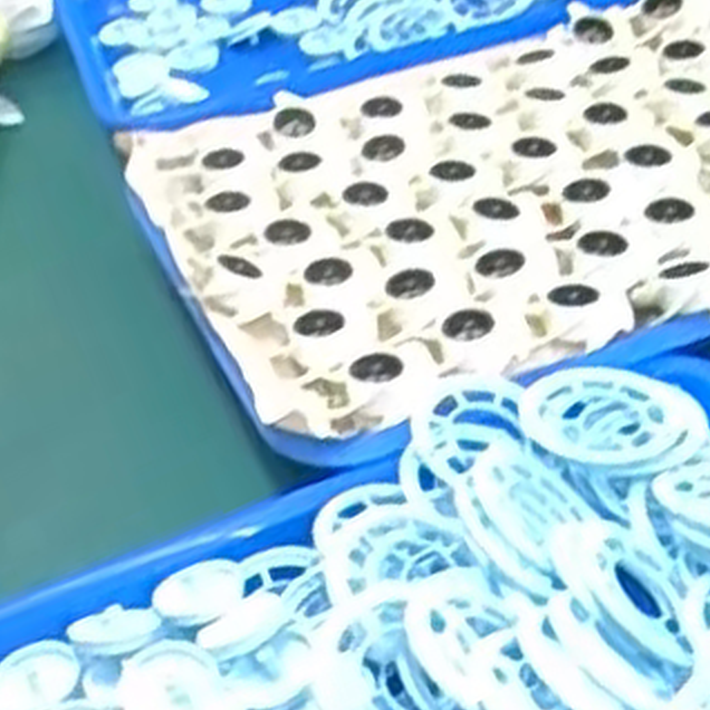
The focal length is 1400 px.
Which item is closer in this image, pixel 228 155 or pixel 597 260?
pixel 597 260

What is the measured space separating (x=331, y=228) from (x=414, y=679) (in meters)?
0.26

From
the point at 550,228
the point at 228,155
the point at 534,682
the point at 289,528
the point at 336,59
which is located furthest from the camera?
the point at 336,59

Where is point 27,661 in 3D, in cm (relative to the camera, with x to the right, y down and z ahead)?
(-11.1, 10.5, 47.7)

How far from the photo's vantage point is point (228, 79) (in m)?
0.83

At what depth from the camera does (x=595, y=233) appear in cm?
60.1

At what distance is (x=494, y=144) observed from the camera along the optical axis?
0.67 m

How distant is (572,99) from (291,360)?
8.71 inches

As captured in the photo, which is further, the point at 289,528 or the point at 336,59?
the point at 336,59

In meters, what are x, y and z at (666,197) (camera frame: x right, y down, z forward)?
(0.136, -0.069, 0.610)

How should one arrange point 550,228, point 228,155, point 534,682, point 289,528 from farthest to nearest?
point 228,155 → point 550,228 → point 289,528 → point 534,682

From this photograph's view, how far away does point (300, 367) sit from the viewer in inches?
22.32

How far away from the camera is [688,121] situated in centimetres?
66.8

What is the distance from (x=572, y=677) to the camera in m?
0.42

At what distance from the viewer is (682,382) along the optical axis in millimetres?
539

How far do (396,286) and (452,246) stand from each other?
0.04 metres

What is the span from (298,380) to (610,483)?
13.8 cm

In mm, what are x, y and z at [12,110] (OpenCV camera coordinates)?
(-200, -143, 821)

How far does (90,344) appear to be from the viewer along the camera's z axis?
2.442 feet

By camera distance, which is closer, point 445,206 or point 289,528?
point 289,528

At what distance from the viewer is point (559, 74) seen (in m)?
0.71

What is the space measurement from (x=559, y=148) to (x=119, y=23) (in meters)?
0.35

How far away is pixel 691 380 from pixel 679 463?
56 millimetres
